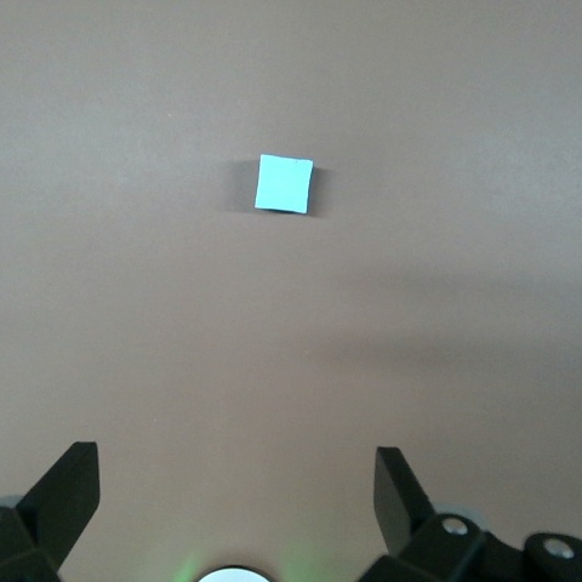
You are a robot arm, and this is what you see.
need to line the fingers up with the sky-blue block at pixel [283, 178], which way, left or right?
Should be right.

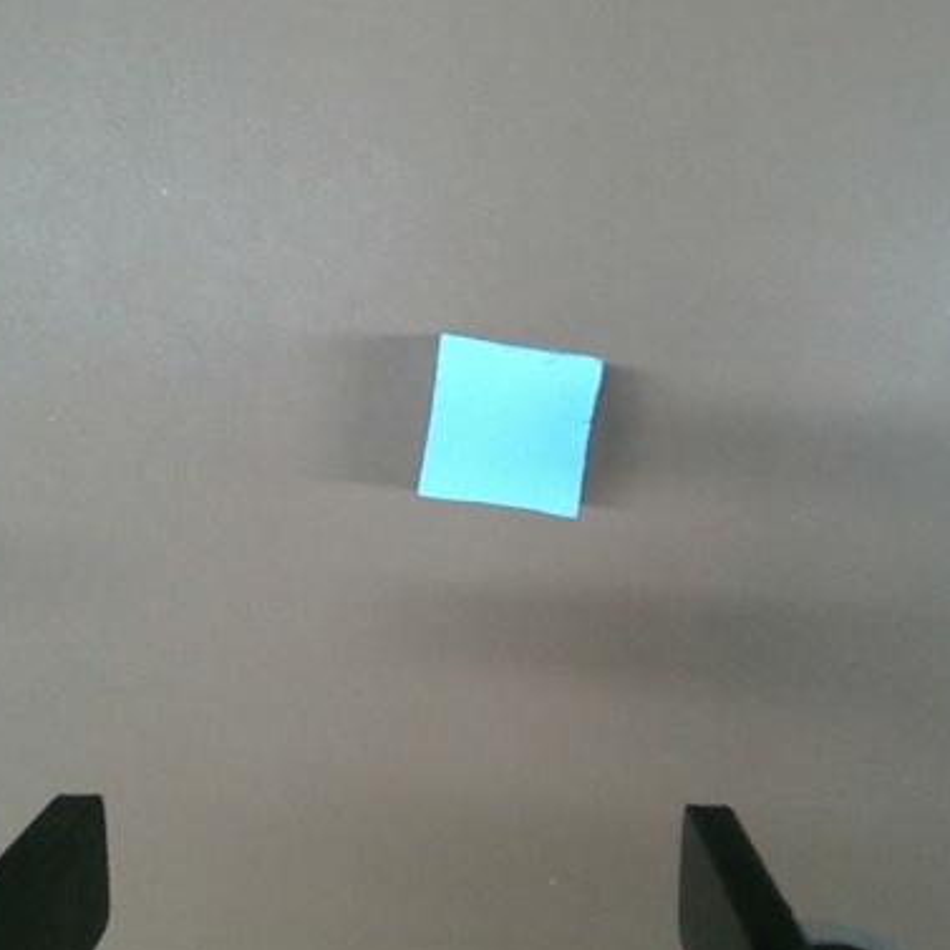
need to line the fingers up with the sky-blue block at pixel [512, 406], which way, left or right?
Should be right.

